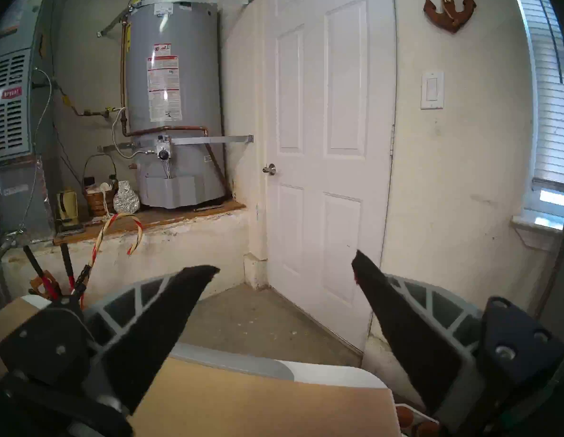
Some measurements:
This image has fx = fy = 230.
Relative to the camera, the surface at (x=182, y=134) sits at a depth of 1.33 m.
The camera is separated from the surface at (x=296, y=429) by 0.20 m.
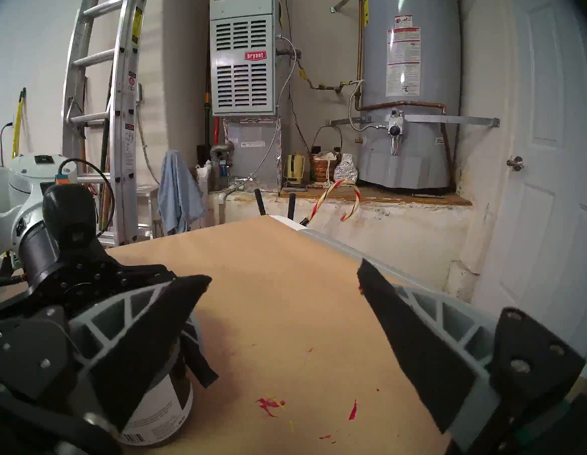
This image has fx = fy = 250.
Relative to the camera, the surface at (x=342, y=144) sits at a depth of 1.75 m.
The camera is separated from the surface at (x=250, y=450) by 0.14 m.
